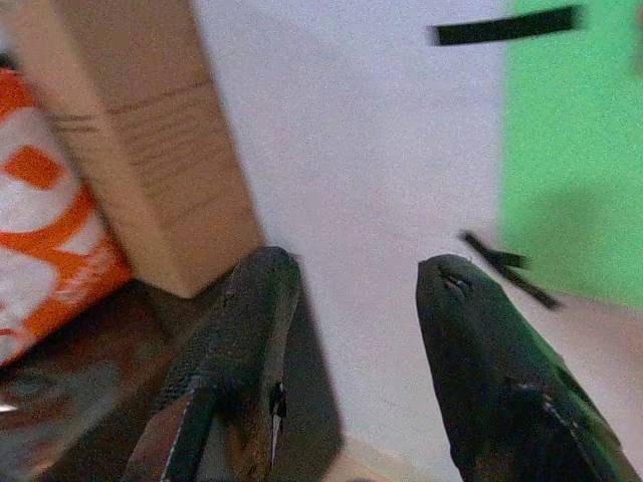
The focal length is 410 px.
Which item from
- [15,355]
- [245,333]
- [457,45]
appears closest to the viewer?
[245,333]

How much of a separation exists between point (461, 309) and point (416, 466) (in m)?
0.87

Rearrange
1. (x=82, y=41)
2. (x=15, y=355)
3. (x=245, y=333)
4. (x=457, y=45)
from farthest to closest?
(x=15, y=355), (x=82, y=41), (x=457, y=45), (x=245, y=333)

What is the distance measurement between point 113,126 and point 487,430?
0.50 meters

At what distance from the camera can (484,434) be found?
6.6 cm

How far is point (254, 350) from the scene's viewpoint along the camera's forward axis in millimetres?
64

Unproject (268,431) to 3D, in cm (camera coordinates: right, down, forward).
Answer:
(-1.0, 3.3, 7.1)

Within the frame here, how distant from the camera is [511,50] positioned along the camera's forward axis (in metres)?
0.32

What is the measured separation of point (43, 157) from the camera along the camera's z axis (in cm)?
52.6

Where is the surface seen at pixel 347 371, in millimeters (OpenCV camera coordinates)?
(43, 247, 777)

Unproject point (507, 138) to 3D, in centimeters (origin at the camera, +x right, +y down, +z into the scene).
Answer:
(16.4, -9.2, 36.3)

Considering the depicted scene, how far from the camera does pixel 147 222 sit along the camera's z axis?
534mm

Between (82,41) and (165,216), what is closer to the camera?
(82,41)

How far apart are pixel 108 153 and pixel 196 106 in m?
0.12

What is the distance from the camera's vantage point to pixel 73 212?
21.90 inches

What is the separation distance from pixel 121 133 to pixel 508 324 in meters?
0.50

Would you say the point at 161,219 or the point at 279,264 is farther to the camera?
the point at 161,219

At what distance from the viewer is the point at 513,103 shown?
1.128ft

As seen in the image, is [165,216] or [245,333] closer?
[245,333]

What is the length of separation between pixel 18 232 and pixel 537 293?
24.25 inches

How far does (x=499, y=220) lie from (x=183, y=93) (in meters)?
0.41

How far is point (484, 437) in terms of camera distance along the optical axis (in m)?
0.07

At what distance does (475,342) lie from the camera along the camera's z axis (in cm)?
6.7
